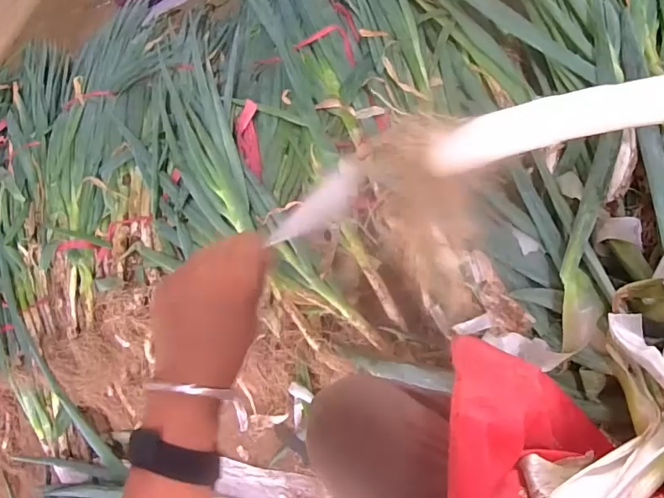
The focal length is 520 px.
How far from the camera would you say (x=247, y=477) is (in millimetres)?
985

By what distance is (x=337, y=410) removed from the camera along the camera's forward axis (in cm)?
45.1

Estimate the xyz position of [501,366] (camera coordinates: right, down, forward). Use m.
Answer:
(0.164, 0.116, 0.478)

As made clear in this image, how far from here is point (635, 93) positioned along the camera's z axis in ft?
0.696

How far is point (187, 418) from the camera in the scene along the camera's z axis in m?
0.317

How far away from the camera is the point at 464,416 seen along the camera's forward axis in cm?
38.9

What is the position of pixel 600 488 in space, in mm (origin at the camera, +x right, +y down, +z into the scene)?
(220, 207, 363)

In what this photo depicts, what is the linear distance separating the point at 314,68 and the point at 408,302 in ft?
1.784

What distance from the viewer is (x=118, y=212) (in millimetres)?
1145

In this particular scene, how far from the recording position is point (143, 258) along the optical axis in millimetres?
1072

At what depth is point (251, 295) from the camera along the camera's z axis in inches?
14.14

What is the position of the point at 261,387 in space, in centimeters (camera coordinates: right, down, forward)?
(-14.8, 26.3, 98.9)

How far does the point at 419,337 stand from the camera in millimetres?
835
